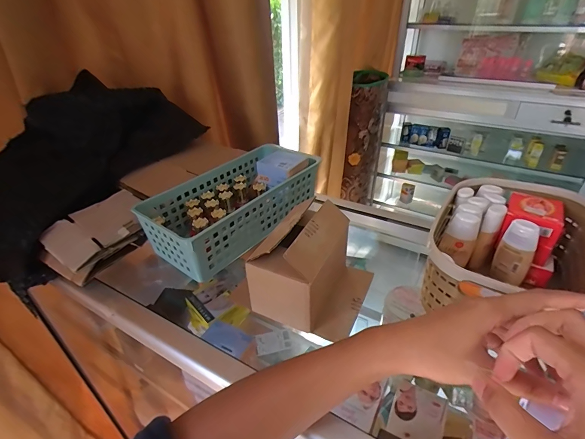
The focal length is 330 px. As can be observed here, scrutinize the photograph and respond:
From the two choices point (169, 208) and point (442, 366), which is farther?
point (169, 208)

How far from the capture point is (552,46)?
1454 mm

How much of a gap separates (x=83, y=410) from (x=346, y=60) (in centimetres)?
133.1

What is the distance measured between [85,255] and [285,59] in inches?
39.90

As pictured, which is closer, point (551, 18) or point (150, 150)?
point (150, 150)

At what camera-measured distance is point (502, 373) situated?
21.5 cm

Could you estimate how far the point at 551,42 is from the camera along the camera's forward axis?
1.452 meters

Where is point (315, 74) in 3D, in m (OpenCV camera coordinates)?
(0.074, -0.479, 1.080)

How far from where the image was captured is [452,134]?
1.592m

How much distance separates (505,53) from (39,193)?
6.299 ft

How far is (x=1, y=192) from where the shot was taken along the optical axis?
559 mm

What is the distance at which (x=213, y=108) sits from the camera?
76.0 cm

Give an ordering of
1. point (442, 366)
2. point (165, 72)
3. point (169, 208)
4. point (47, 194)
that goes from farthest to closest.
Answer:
point (165, 72) → point (47, 194) → point (169, 208) → point (442, 366)

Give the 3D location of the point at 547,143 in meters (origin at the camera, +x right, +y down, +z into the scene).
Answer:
(1.095, -0.325, 1.405)

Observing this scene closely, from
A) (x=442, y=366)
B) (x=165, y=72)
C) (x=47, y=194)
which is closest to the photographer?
(x=442, y=366)

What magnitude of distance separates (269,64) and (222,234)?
495 mm

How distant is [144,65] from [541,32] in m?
1.669

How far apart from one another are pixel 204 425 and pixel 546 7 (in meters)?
1.775

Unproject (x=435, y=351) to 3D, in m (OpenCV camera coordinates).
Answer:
(0.107, 0.099, 0.246)

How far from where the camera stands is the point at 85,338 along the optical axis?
0.790m

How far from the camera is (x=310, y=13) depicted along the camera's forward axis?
983mm

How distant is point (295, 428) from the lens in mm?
278

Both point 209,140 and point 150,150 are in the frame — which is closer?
point 150,150
